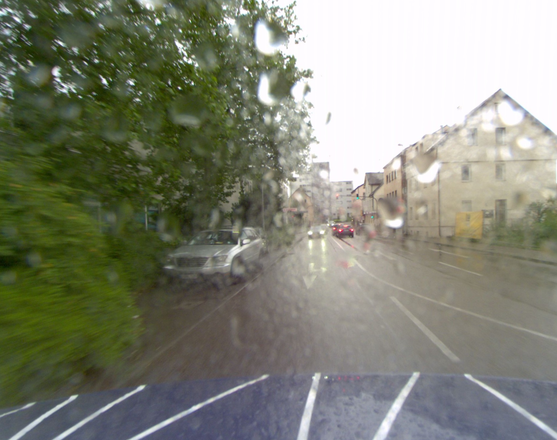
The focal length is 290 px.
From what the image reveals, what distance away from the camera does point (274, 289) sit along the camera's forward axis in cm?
816

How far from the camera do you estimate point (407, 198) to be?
31.9m

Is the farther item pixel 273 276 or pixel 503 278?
pixel 503 278

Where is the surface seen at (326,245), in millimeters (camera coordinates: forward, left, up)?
(23125, -4006, -2043)

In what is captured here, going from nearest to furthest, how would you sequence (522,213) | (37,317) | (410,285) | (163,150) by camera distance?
(37,317) → (163,150) → (410,285) → (522,213)

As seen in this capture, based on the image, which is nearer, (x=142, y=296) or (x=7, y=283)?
(x=7, y=283)

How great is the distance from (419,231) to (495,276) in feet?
26.0

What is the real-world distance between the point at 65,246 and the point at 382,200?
42.1m

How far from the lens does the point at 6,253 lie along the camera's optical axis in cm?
319

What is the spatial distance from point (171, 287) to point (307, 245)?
16479 millimetres

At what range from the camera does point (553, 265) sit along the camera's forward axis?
891cm

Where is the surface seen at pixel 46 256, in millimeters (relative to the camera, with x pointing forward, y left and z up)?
(3470, 2406, -394)

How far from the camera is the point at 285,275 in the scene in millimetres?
10502

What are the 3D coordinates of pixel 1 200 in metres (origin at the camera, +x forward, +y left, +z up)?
(3.55, 2.87, 0.20)

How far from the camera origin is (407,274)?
8893 millimetres

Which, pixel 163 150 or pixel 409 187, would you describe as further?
pixel 409 187

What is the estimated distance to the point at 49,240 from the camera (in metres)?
3.52

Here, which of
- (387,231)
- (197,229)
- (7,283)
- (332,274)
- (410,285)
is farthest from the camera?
(387,231)

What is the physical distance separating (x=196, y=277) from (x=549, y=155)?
27.6 meters

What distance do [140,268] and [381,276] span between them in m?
6.95

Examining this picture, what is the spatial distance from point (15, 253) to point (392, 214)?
3477 centimetres

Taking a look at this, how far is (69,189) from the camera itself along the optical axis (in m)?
6.12

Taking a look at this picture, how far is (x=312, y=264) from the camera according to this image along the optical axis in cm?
1244
